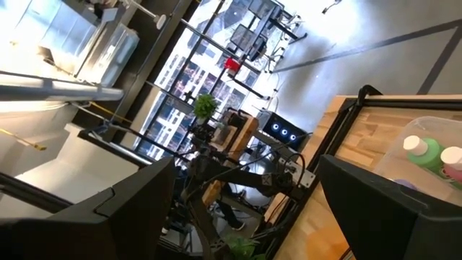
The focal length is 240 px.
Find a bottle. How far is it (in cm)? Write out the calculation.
Position in the image: (424, 149)
Opposite edges: (422, 167), (435, 140)
Apparent size = sqrt((435 - 422)^2 + (167 - 140)^2) = 30 px
Physical size ≈ 4.8 cm
Distance from the camera = focal length * physical size / apparent size = 240 * 4.8 / 30 = 38.4 cm
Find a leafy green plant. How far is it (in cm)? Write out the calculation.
Position in the image: (206, 105)
Opposite edges: (205, 94), (205, 118)
Apparent size = 118 - 94 = 24 px
Physical size ≈ 18.6 cm
Distance from the camera = focal length * physical size / apparent size = 240 * 18.6 / 24 = 186.0 cm
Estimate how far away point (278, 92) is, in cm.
437.1
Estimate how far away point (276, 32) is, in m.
4.764
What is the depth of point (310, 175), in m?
0.808
